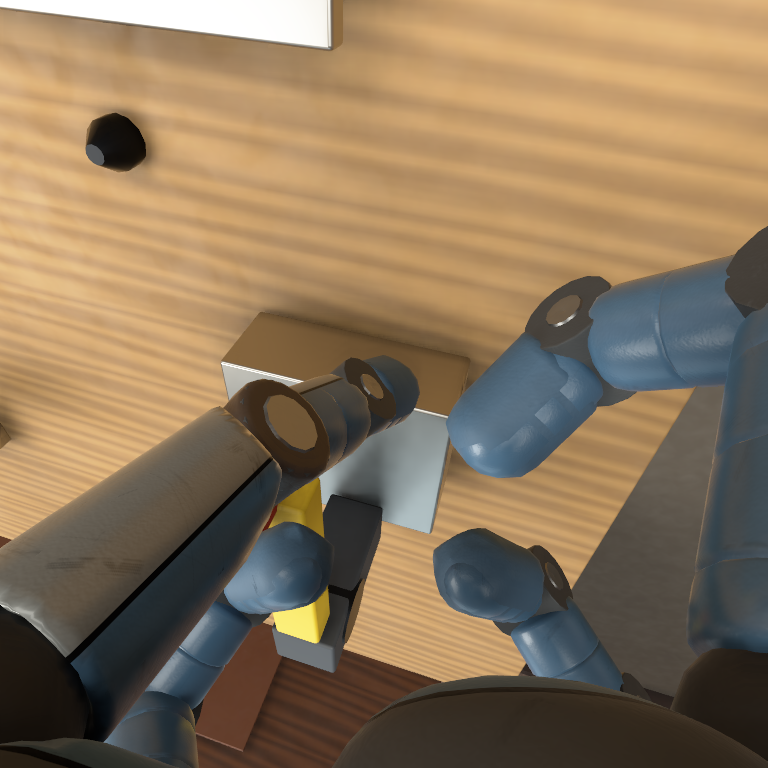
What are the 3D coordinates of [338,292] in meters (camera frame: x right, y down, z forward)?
(-0.025, -0.051, 0.301)

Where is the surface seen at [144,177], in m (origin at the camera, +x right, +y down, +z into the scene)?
(-0.127, -0.110, 0.287)

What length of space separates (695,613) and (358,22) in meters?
0.230

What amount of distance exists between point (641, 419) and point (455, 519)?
0.543 feet

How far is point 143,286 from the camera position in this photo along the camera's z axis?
1.121 feet

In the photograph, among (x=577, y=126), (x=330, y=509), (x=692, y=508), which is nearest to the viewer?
(x=577, y=126)

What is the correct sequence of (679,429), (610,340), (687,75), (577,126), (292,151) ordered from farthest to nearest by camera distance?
(679,429) > (292,151) > (577,126) > (687,75) > (610,340)

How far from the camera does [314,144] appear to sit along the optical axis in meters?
0.249

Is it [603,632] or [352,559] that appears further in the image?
[603,632]

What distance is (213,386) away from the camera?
1.275ft

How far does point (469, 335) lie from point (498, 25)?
5.62 inches

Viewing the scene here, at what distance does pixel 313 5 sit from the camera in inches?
6.92

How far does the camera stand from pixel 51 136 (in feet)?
0.942

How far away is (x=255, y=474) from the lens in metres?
0.086

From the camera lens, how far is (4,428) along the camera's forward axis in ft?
1.723

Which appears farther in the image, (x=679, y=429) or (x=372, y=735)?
(x=679, y=429)

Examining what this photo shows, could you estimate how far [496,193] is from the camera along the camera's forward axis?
0.240 meters

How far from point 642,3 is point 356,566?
0.284 meters

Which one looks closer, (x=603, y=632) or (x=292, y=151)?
(x=292, y=151)

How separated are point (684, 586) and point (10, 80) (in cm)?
196.4

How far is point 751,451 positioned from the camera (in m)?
0.061

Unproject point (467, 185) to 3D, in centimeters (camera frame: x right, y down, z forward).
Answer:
(3.7, -8.9, 24.1)

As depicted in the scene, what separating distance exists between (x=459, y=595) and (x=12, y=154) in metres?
0.335
